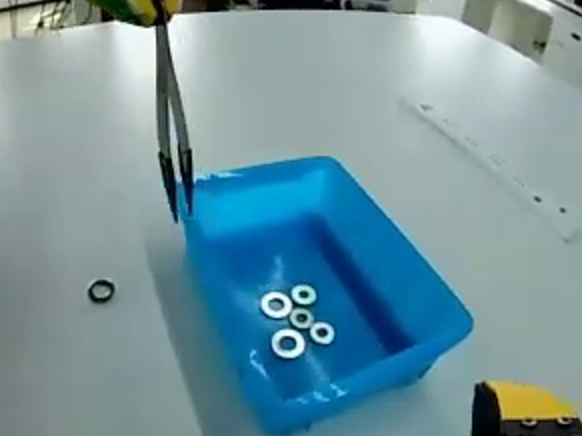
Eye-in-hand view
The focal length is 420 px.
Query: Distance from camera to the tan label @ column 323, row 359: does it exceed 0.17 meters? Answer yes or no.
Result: can't see any tan label
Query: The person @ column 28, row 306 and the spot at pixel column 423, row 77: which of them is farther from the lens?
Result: person not found
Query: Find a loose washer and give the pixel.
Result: column 99, row 293
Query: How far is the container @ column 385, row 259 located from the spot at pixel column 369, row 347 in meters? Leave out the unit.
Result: 0.057
